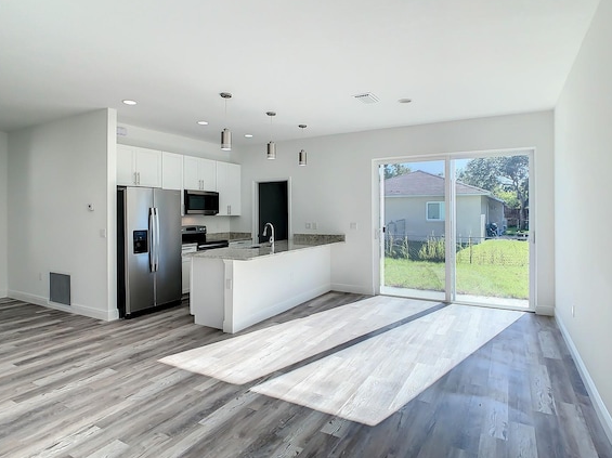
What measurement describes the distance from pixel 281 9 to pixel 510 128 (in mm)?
3799

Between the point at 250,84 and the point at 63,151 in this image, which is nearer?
the point at 250,84

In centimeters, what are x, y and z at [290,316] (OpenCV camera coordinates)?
(-19, 115, 469)

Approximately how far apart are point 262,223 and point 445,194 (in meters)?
3.48

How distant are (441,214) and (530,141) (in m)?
1.51

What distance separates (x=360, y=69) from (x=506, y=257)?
11.2 ft

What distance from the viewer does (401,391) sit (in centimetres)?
269

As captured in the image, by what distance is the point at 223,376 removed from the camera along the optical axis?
3.01 metres

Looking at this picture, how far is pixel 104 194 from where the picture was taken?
4692 mm

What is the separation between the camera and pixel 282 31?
2.57 meters

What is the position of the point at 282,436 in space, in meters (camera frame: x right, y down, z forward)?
(-0.14, 1.26, 2.20)

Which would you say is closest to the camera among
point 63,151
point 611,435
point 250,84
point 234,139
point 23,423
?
point 611,435

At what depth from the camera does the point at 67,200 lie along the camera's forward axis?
512cm

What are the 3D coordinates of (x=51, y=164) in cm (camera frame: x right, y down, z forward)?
(-371, -96, 532)

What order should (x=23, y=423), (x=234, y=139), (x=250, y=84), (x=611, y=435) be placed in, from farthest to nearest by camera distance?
(x=234, y=139)
(x=250, y=84)
(x=23, y=423)
(x=611, y=435)

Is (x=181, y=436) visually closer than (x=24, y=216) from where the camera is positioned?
Yes

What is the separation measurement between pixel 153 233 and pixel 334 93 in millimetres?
3075

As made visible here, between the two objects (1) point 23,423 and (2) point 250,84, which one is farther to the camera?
(2) point 250,84

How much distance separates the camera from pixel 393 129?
5488mm

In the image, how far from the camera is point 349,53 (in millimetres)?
2909

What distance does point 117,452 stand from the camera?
210 cm

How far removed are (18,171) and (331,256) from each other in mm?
5214

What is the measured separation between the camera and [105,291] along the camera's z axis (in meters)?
4.73
